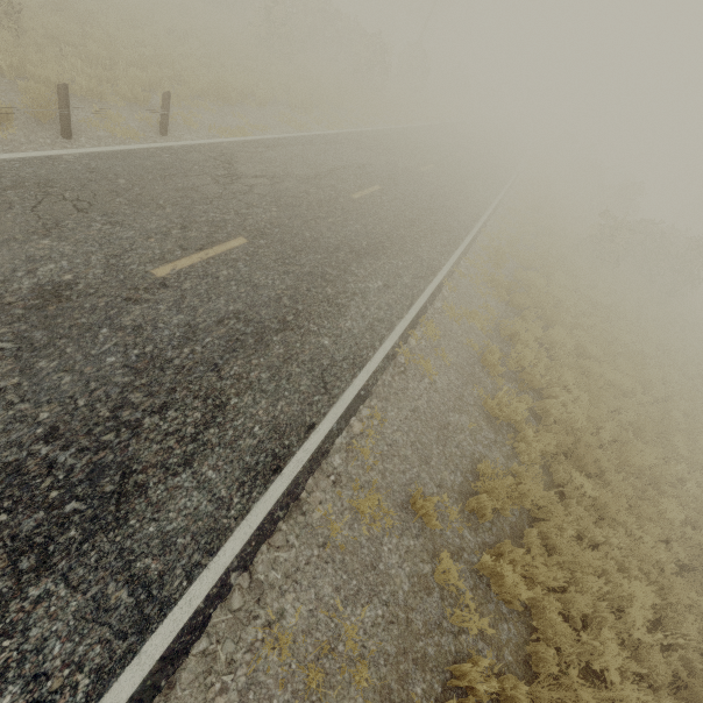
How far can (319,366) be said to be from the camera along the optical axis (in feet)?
20.6

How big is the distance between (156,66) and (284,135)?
4.52 m

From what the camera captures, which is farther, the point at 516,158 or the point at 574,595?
the point at 516,158

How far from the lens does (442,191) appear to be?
16.5 metres

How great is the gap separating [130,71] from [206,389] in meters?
10.9

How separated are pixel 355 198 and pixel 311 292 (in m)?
5.56

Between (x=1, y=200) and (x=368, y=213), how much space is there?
27.2ft

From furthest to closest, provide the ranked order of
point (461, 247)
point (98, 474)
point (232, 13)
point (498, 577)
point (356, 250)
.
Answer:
point (232, 13)
point (461, 247)
point (356, 250)
point (498, 577)
point (98, 474)

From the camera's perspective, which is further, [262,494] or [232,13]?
[232,13]

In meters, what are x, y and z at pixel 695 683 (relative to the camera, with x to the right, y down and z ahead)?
(4.73, 4.58, 5.08)

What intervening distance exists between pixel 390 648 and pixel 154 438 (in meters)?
3.58

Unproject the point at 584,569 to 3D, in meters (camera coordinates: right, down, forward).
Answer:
(3.60, 3.37, 5.71)

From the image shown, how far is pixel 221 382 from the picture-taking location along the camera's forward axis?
17.0 feet

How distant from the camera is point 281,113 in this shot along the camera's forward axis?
586 inches

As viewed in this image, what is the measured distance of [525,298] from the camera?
11768mm

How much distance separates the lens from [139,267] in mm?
5915

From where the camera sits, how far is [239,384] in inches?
209

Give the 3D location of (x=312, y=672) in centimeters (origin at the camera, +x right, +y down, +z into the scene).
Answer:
(-38, 316, 361)

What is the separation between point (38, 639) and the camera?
9.57 ft

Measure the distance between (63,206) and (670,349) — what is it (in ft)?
67.9

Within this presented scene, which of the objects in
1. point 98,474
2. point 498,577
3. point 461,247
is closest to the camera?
point 98,474

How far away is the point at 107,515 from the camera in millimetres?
3636
